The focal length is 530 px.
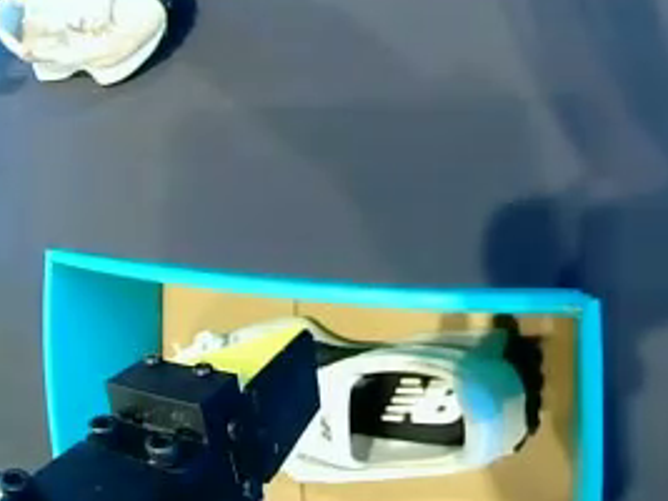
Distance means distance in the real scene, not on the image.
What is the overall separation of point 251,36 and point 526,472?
441mm

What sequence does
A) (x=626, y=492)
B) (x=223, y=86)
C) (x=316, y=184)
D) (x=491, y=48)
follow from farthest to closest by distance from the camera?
(x=223, y=86)
(x=316, y=184)
(x=491, y=48)
(x=626, y=492)

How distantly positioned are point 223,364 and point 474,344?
0.877 feet

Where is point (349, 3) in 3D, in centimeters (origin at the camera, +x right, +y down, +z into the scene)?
(0.5, -21.5, 43.6)

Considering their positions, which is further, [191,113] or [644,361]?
[191,113]

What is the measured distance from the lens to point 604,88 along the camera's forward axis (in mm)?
341

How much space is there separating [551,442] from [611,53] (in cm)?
29.9

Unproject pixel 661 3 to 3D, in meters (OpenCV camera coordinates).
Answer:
(0.252, -0.191, 0.323)

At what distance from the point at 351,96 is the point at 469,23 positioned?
0.375 ft

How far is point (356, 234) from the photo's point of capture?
41.5 centimetres

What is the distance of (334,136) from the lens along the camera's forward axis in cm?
42.9

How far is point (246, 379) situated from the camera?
0.098 m

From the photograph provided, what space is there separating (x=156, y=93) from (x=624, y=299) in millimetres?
475

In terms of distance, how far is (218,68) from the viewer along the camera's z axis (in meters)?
0.488

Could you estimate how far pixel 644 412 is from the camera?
0.320 m

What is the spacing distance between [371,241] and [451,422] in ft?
0.492

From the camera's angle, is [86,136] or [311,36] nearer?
[311,36]

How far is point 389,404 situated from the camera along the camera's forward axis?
34.6 centimetres

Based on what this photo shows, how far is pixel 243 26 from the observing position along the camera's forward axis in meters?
0.482

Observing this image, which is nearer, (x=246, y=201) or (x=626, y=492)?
(x=626, y=492)

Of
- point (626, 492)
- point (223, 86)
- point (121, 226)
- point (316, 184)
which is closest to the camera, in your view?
point (626, 492)

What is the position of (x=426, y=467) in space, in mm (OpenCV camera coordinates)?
(44, 126, 288)

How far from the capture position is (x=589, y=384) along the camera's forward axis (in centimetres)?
21.2
